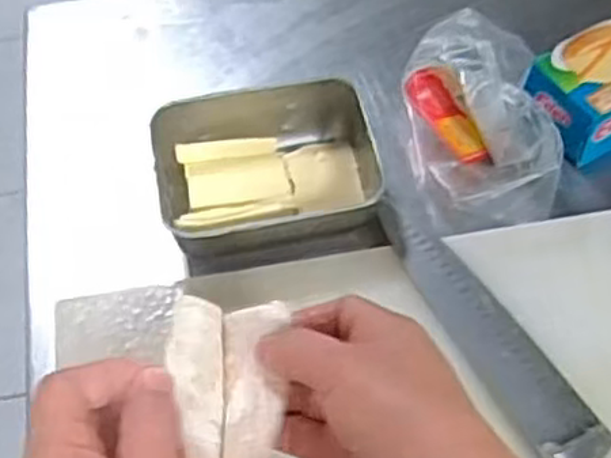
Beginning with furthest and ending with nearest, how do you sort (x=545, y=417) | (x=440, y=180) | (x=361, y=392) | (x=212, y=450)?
(x=440, y=180) > (x=545, y=417) > (x=212, y=450) > (x=361, y=392)

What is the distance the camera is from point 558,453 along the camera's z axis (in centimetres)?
45.7

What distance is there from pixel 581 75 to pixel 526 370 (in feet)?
0.689

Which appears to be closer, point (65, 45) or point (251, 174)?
point (251, 174)

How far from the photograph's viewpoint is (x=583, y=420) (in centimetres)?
47.4

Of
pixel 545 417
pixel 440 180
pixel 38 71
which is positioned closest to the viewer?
pixel 545 417

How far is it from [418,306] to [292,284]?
0.075 metres

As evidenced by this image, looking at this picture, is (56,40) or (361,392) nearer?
(361,392)

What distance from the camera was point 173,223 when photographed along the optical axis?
537 millimetres

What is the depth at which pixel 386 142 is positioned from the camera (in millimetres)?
619

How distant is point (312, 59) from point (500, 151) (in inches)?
6.51

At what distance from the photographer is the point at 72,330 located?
521 mm

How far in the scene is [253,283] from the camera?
1.621ft

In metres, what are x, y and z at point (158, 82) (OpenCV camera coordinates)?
(-0.106, -0.106, 0.661)

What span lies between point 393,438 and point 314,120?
301mm

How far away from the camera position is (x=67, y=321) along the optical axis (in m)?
0.527

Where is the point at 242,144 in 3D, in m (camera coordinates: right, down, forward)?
(-0.041, -0.055, 0.591)

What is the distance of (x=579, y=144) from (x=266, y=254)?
0.216m

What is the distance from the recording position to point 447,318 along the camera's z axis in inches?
20.17

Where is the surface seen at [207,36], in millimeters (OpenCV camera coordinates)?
(-74, -145, 683)

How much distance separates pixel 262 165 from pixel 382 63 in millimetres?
139

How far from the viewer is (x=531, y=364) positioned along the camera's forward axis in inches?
19.34

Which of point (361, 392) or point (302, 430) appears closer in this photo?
point (361, 392)
